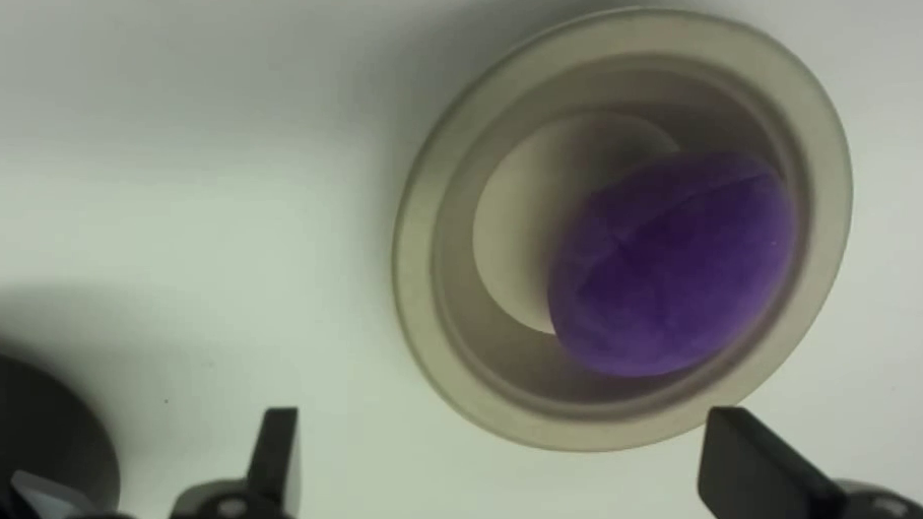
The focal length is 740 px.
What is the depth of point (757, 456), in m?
0.135
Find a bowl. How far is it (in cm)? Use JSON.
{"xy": [413, 267], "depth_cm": 25.4}
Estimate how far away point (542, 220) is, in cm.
28.6
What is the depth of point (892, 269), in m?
0.300
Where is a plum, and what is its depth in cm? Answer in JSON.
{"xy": [673, 267], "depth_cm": 21.6}
